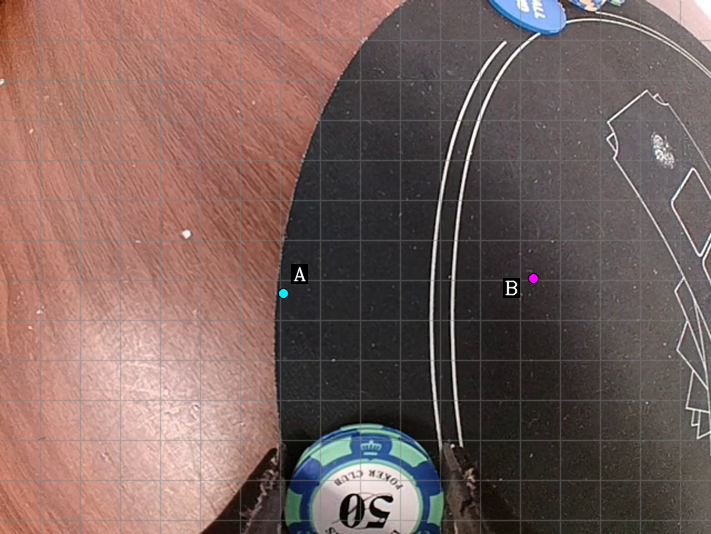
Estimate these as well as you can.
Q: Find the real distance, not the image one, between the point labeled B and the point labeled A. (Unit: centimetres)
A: ~8.1 centimetres
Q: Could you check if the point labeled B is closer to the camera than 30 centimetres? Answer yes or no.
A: Yes
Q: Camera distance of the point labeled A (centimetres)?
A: ~10.5 centimetres
